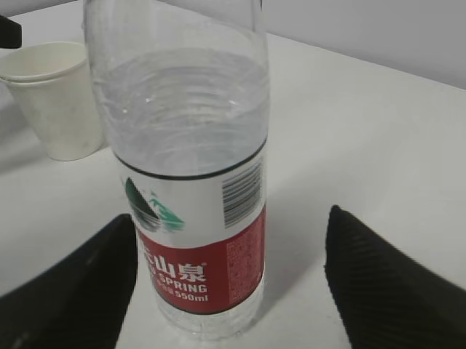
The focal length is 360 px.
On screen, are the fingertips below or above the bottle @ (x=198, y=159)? In the photo, the fingertips are below the bottle @ (x=198, y=159).
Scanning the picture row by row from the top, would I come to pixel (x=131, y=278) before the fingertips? No.
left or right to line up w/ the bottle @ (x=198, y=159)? Pretty sure it's left.
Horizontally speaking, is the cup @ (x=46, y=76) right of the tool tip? No
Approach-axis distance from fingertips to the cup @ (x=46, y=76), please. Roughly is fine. Still 19 cm.
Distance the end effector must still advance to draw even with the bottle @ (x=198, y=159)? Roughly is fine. Looks like 1 cm.
